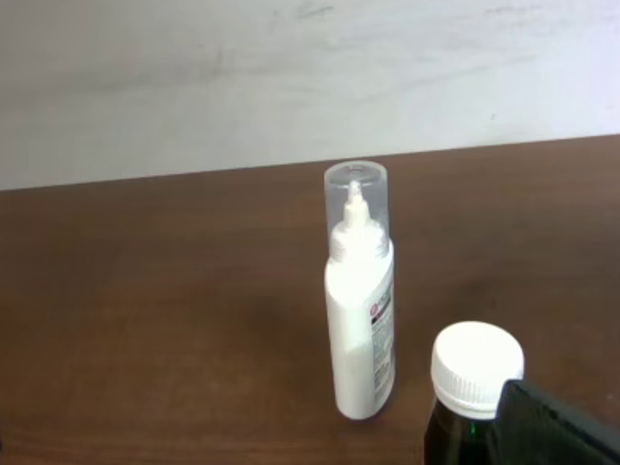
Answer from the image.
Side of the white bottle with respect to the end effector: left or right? Should be right.
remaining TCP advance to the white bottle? 5.6 in more.
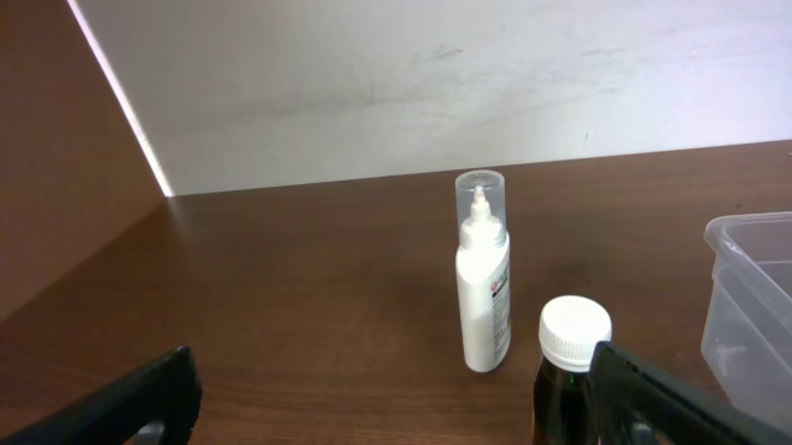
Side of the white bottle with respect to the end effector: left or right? Should be right.
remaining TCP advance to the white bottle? 5.6 in more.
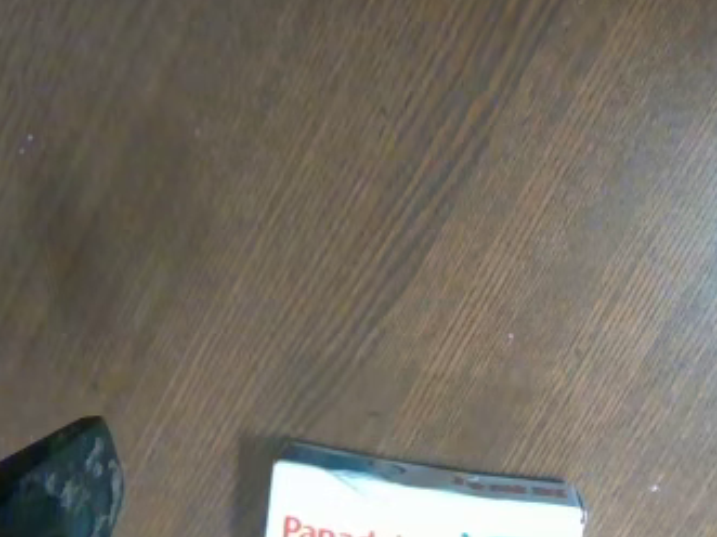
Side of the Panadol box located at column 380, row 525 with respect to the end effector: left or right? Should be left.
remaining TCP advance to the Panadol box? 4.7 in more.
